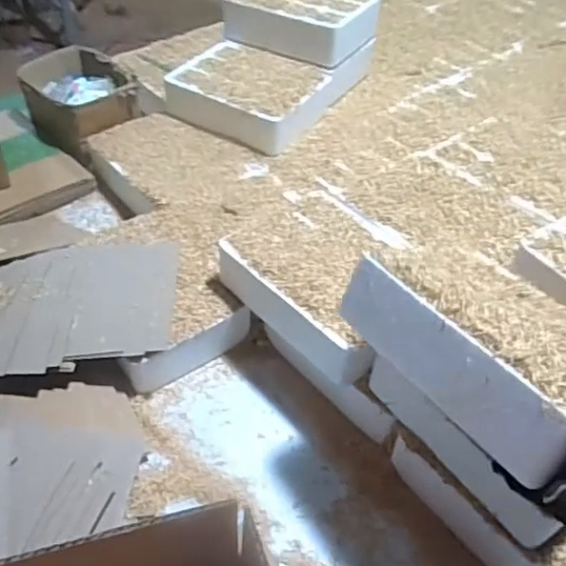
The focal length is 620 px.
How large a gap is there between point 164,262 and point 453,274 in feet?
1.291

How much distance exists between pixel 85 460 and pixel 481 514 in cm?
41.9

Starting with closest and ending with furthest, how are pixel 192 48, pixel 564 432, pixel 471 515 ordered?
pixel 564 432 < pixel 471 515 < pixel 192 48

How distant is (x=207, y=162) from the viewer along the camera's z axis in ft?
3.427

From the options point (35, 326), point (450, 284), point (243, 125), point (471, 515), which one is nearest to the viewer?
point (450, 284)

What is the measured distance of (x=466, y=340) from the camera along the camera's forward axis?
49.5 centimetres

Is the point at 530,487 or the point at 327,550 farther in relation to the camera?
the point at 327,550

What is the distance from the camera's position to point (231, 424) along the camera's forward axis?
766 millimetres

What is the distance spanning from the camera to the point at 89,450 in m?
0.656

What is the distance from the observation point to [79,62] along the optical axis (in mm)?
1196

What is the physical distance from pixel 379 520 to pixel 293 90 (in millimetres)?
727

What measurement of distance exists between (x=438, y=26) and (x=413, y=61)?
210 millimetres

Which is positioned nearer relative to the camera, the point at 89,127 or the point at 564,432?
the point at 564,432

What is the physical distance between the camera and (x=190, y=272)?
0.847m

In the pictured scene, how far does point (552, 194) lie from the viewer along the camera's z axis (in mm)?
896

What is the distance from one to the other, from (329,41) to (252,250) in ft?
1.677

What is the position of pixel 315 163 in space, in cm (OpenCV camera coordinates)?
(5.4, -20.0, 106.4)

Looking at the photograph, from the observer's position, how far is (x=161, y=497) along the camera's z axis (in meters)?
0.680

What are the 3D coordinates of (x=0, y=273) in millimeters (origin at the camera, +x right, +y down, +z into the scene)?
(-377, -12, 804)

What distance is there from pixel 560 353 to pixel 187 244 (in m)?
0.525

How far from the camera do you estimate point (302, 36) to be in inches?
44.56

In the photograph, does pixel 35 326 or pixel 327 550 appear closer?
pixel 327 550

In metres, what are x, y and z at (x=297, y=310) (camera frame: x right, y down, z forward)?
(0.016, 0.032, 0.716)
